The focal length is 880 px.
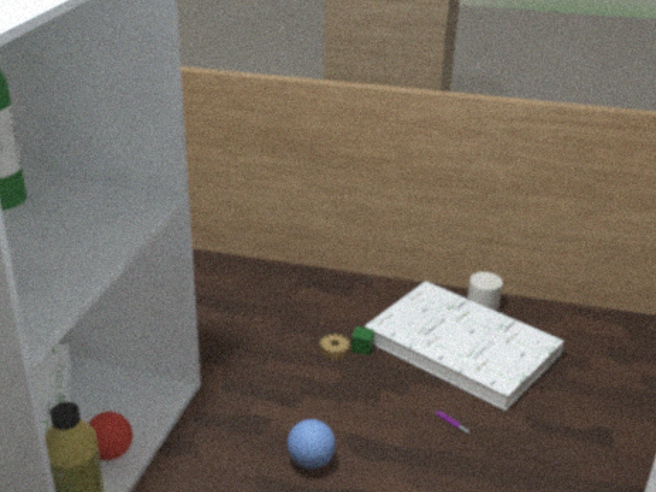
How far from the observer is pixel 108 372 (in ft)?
3.820

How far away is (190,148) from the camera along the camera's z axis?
1.592m

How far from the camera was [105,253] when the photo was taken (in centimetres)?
89.9

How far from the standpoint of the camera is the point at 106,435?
993 mm

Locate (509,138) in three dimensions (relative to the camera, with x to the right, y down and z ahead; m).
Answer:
(0.295, -0.176, 1.452)

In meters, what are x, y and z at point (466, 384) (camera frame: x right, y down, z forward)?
(0.183, 0.183, 1.167)

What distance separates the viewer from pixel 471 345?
1216 millimetres

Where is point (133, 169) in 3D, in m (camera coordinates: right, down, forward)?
(-0.225, -0.089, 1.008)

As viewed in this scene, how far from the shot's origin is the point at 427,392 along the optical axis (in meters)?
1.165

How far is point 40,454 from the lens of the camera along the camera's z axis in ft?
2.580

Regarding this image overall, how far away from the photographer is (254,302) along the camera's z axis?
4.363 ft

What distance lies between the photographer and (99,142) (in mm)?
1003
